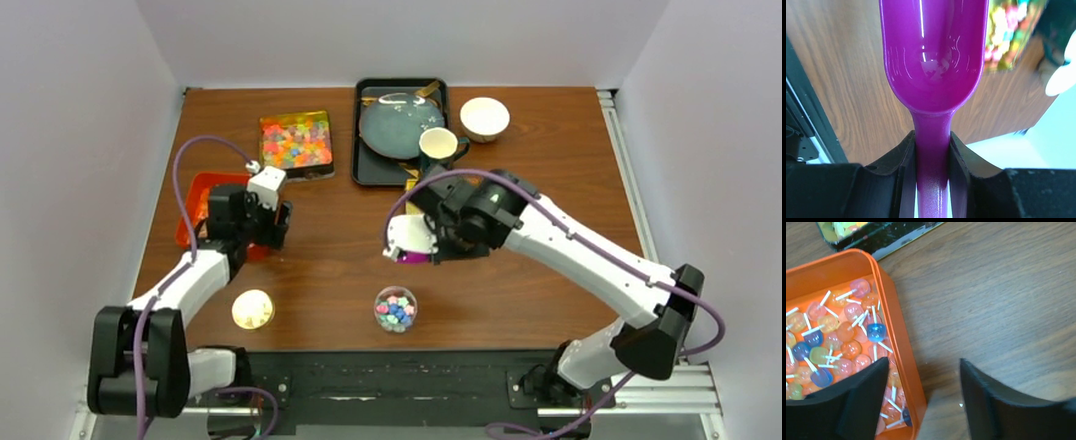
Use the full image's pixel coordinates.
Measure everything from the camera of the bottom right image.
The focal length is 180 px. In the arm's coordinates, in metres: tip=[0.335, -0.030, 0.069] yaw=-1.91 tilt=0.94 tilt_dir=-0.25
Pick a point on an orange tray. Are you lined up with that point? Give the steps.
Orange tray: at (895, 317)
Spot straight below the gripper: (932, 358)
Offset right in the image ≈ -0.031 m
Offset up in the image ≈ 0.041 m
Image right, in the arm's axes = (cos(yaw), sin(yaw)) = (cos(-1.91), sin(-1.91)) = (-0.333, -0.943)
Image up, in the arm's axes = (-sin(yaw), cos(yaw)) = (0.943, -0.333)
Move = offset right × image right + offset up × image up = -0.031 × (-0.333, -0.943) + 0.041 × (0.943, -0.333) = (0.049, 0.016) m
New position = tip + move = (0.335, -0.030) + (0.049, 0.016) = (0.384, -0.014) m
Length of the move = √(0.049² + 0.016²) = 0.052 m
Lined up (within 0.02 m)? 0.052 ≥ 0.02, so no
